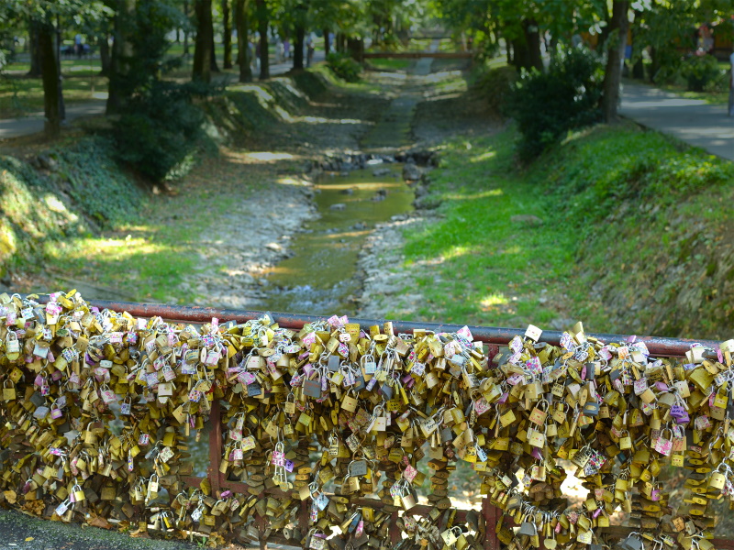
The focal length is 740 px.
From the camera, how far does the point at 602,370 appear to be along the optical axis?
9.71 feet

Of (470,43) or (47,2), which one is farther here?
(470,43)

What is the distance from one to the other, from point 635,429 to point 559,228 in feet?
37.5

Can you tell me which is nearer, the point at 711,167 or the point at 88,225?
the point at 711,167

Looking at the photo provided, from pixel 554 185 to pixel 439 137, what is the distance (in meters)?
12.1

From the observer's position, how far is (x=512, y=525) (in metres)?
3.15

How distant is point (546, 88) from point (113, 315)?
17369 millimetres

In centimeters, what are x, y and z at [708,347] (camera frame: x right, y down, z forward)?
(136, 29, 296)

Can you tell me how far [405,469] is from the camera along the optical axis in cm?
324

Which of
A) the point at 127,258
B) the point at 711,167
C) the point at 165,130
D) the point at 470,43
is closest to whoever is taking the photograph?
the point at 711,167

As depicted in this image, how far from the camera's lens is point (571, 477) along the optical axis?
6.94m

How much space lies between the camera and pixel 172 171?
59.5 feet

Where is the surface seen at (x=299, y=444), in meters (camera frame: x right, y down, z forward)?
(-0.31, 0.77, 3.40)

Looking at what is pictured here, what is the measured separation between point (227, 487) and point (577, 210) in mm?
11621

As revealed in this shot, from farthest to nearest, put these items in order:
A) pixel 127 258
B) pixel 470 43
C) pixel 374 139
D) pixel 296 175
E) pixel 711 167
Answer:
1. pixel 470 43
2. pixel 374 139
3. pixel 296 175
4. pixel 127 258
5. pixel 711 167

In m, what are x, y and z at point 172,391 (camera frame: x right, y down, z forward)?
(-0.87, 0.52, 3.31)

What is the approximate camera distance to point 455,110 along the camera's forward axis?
112 ft

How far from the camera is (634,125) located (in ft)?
56.9

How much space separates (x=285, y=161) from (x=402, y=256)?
1022 cm

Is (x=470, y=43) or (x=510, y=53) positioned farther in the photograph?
(x=470, y=43)

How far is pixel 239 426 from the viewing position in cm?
333

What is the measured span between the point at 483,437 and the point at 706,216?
7.65 m

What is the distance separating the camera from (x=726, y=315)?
7.57 metres
